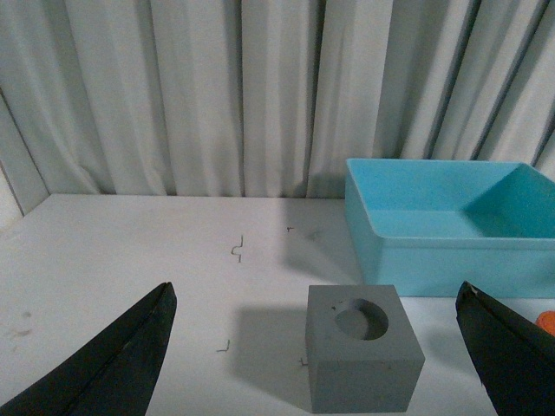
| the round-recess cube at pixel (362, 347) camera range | 29.2 centimeters |
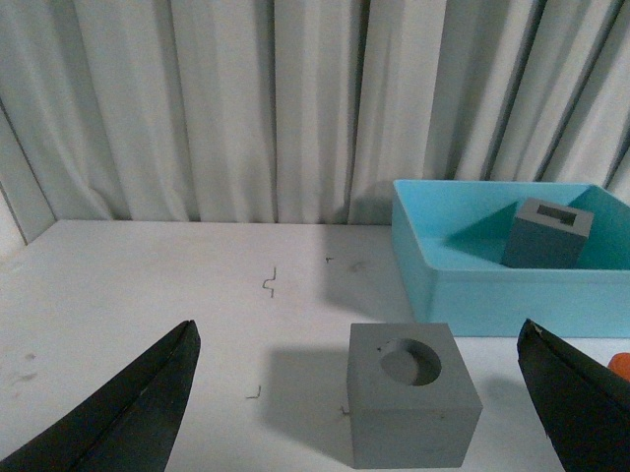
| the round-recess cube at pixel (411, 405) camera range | 28.3 centimeters |
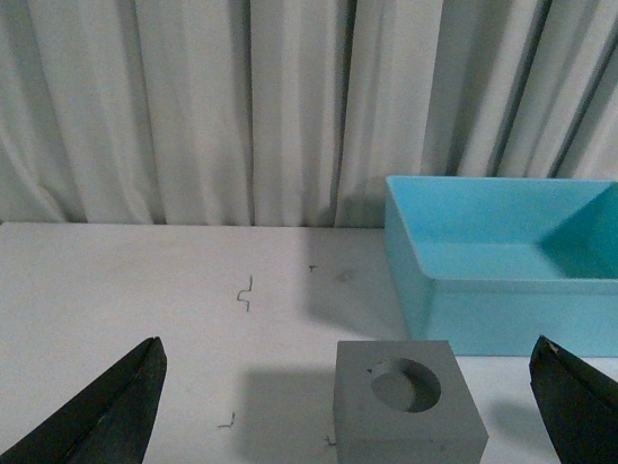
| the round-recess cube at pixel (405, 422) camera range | 28.9 centimeters |
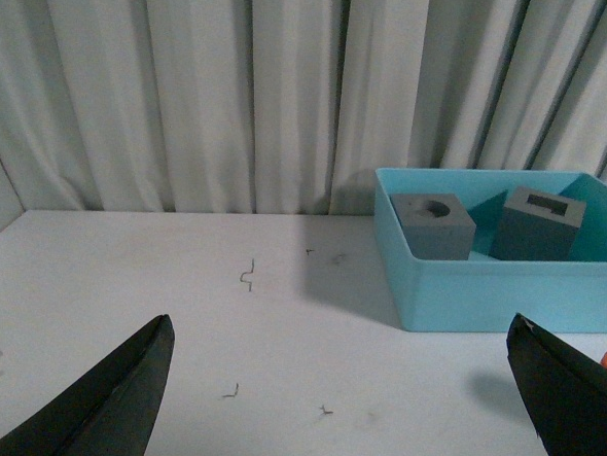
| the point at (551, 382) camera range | 8.5 centimeters |
